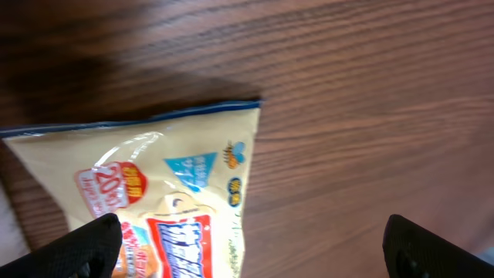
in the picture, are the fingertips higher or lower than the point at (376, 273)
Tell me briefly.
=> The fingertips are higher in the picture.
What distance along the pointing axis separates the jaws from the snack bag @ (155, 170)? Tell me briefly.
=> 2.0 inches from the fingertips.
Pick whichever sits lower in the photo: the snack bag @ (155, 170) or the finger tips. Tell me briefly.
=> In the photo, the finger tips appear lower than the snack bag @ (155, 170).
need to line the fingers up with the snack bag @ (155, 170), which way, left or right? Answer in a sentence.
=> I'd say left.
